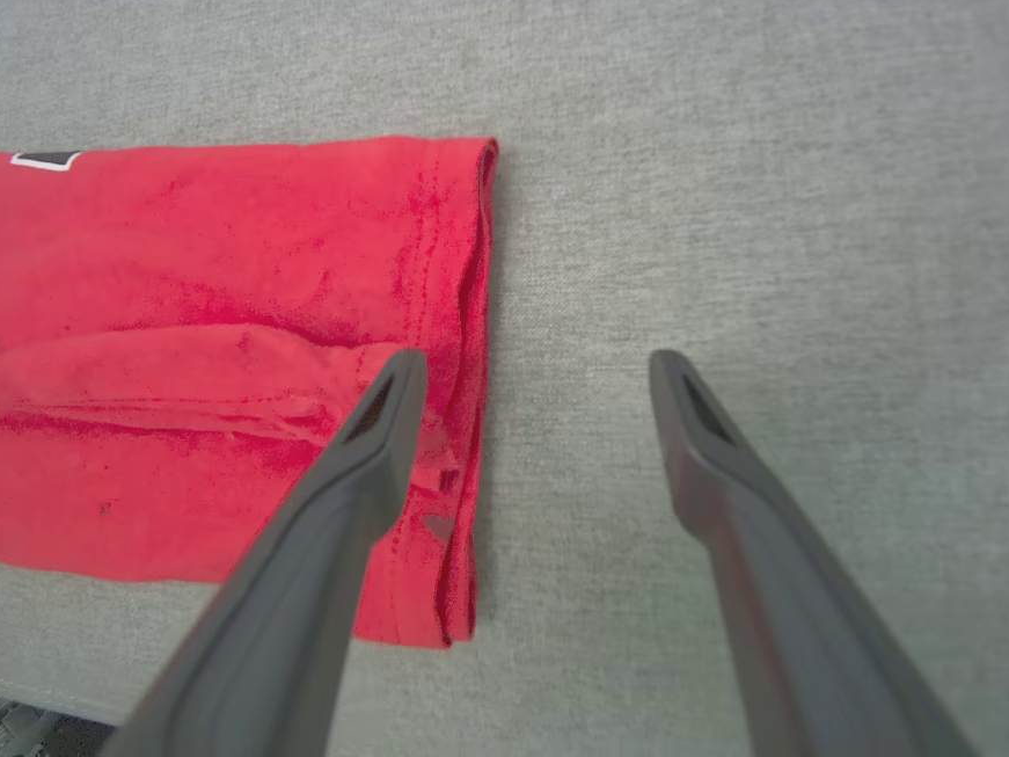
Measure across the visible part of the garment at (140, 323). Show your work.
Actual span ≈ 13.6 cm
Endpoints: (137, 579), (143, 150)
Apparent span = √((143 - 137)² + (579 - 150)²) = 429 px
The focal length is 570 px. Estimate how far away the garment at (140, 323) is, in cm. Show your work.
Distance = focal length × actual span / apparent span = 570 × 13.6 / 429 = 18.1 cm
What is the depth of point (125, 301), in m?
0.175
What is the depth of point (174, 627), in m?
0.170
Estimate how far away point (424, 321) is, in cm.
14.8
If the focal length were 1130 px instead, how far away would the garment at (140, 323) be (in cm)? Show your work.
Distance = focal length × actual span / apparent span = 1130 × 13.6 / 429 = 35.8 cm
